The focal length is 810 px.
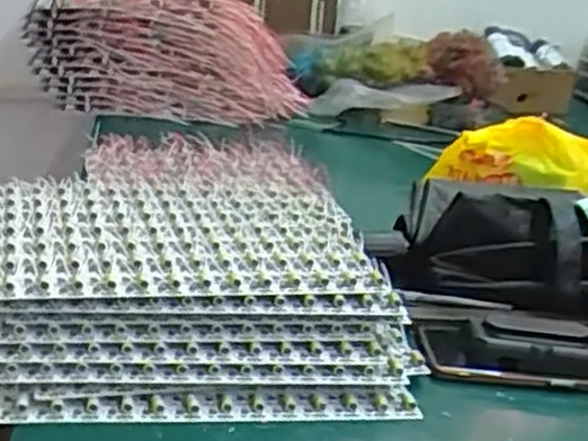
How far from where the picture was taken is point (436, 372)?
61.6cm

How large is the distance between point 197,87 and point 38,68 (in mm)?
251

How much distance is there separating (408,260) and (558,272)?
132 millimetres

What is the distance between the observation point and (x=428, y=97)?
1270 millimetres

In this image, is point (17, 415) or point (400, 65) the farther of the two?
point (400, 65)

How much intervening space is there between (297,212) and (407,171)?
1.703 ft

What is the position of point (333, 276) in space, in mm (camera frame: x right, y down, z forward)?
(30, 43, 618)

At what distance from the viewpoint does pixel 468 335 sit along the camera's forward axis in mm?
647

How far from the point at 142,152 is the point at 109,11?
0.262 meters

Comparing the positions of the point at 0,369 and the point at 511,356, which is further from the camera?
the point at 511,356

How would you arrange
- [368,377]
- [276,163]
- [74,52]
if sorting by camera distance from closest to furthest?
[368,377], [276,163], [74,52]

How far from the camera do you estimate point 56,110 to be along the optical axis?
4.122 feet

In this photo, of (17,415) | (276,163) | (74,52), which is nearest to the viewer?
(17,415)

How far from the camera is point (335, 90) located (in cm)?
131.8

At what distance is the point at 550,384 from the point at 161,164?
0.582 metres

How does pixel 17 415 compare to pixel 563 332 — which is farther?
pixel 563 332

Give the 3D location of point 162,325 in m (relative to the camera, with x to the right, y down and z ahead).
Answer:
(-0.091, 0.073, 0.555)

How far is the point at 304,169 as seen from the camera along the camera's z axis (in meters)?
1.046

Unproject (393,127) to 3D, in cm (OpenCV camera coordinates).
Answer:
(15.6, -14.5, 129.1)

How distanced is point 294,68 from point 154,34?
0.236m

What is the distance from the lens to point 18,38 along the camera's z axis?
1.253 meters

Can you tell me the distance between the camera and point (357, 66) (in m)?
1.318

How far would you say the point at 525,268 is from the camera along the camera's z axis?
0.727m
